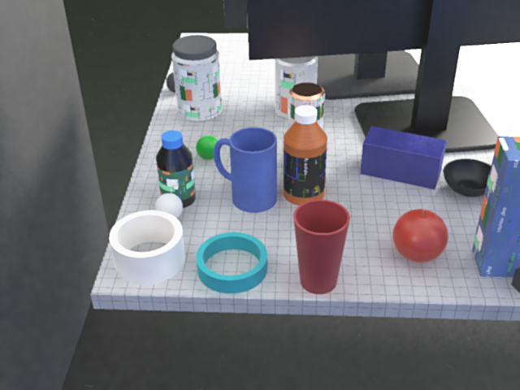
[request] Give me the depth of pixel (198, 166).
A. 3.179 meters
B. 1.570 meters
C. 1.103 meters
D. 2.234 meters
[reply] C. 1.103 meters
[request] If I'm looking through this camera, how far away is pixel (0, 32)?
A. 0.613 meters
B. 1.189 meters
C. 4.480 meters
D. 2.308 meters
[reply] B. 1.189 meters
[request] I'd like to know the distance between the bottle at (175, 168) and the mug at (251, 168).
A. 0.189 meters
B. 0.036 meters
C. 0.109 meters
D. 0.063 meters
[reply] C. 0.109 meters
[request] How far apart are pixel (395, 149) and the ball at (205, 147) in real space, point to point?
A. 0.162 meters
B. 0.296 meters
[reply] B. 0.296 meters
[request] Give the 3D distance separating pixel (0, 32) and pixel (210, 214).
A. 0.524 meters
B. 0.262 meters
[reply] A. 0.524 meters
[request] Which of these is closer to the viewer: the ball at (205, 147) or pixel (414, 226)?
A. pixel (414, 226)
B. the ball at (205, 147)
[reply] A. pixel (414, 226)
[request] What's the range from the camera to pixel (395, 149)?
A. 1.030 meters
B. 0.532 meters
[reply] A. 1.030 meters
